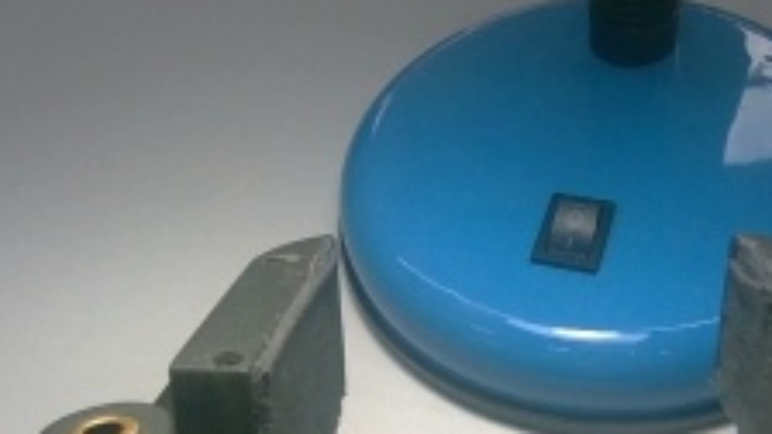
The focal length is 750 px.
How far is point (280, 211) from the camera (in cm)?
22.2
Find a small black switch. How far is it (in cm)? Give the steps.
Pixel: (577, 215)
Edges: (544, 224), (604, 241)
Size in the image = √((604 − 544)² + (241 − 224)²) = 62 px
True size ≈ 1.4 cm
Distance = focal length × true size / size in the image = 750 × 1.4 / 62 = 16.9 cm
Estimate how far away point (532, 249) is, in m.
0.17
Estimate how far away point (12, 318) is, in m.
0.21
